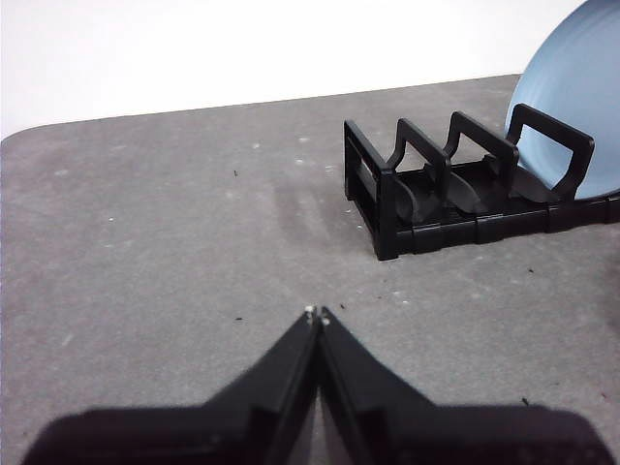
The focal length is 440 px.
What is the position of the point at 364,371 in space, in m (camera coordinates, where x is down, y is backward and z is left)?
(0.028, -0.091, -0.010)

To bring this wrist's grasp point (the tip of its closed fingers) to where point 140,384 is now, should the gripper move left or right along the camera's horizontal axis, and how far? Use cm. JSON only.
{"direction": "left", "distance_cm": 10.5}

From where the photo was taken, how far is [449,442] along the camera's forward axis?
0.052 metres

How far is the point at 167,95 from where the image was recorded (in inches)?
28.96

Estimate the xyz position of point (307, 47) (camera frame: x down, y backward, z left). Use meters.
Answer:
(-0.311, -0.739, 0.017)

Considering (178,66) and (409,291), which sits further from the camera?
(178,66)

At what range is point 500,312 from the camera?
29.8cm

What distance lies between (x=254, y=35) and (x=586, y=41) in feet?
1.579

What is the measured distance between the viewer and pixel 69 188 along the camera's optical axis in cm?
50.0

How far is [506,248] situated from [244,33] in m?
0.554

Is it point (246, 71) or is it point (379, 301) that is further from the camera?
point (246, 71)

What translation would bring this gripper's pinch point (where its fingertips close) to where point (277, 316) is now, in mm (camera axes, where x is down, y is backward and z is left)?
(31, -173, 28)

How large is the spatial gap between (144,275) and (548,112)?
413mm

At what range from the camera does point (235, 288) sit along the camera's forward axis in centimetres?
33.4

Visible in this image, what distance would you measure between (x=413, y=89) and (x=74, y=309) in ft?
2.122

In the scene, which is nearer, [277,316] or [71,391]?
[71,391]

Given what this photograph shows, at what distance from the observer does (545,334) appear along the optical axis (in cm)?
27.9

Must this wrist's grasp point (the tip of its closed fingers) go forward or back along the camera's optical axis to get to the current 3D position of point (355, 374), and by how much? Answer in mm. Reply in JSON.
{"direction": "back", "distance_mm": 43}

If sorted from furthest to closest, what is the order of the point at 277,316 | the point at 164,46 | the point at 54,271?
the point at 164,46 > the point at 54,271 > the point at 277,316

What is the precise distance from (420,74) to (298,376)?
2.629 ft

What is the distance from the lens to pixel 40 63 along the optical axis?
673 millimetres

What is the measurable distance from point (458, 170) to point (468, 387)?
25.4 cm

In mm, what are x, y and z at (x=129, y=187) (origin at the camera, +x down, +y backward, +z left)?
(-52, -495, 211)

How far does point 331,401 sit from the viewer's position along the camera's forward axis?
3.82 inches

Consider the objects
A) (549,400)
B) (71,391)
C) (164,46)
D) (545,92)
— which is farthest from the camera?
(164,46)

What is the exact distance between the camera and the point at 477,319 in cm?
29.4

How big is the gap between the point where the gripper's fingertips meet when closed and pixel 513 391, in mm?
167
